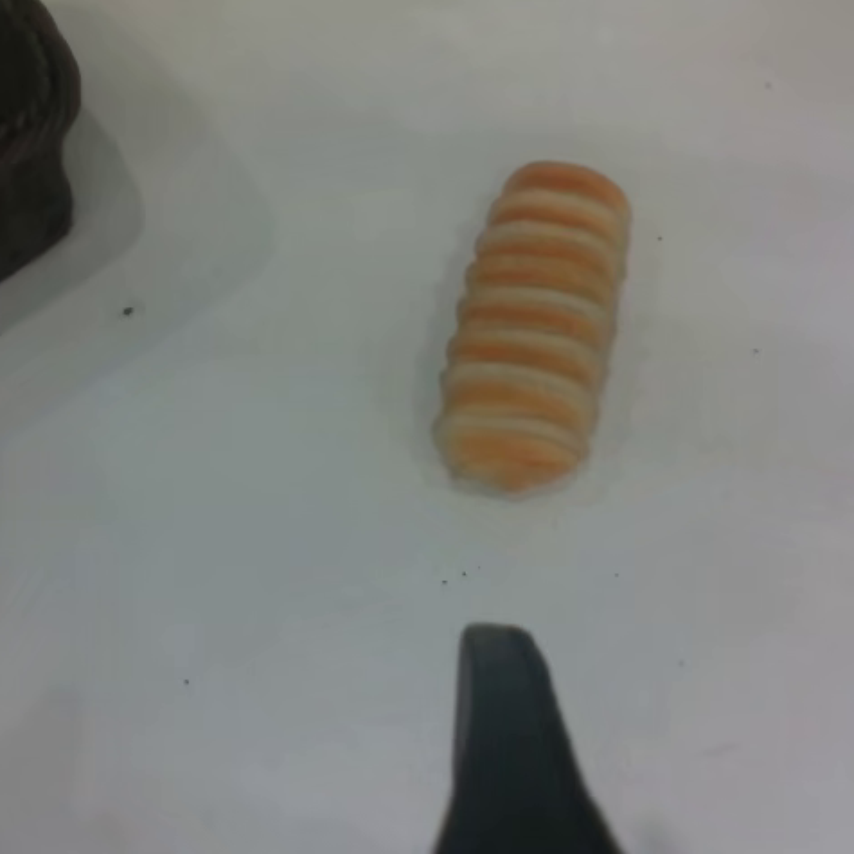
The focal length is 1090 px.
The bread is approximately 0.064 metres in width.
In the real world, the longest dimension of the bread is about 0.144 metres.
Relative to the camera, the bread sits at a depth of 0.437 metres.
